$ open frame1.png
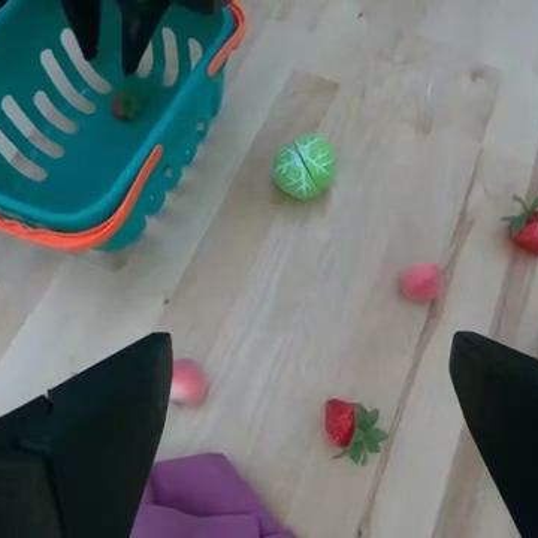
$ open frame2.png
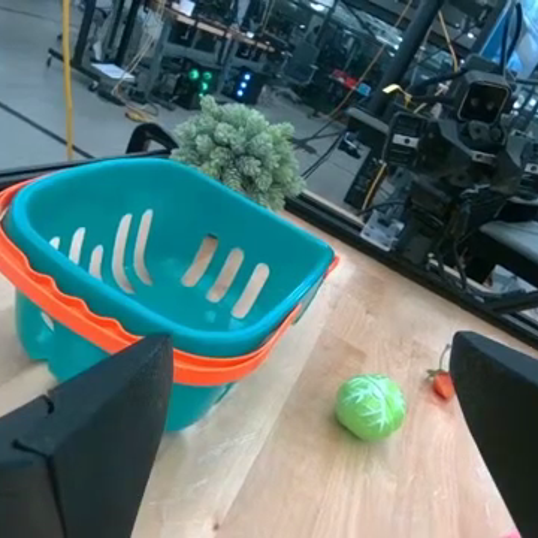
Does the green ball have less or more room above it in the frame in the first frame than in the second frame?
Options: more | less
less
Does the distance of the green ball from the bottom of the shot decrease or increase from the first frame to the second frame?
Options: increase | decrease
decrease
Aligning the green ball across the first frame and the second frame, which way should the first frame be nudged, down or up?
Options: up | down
down
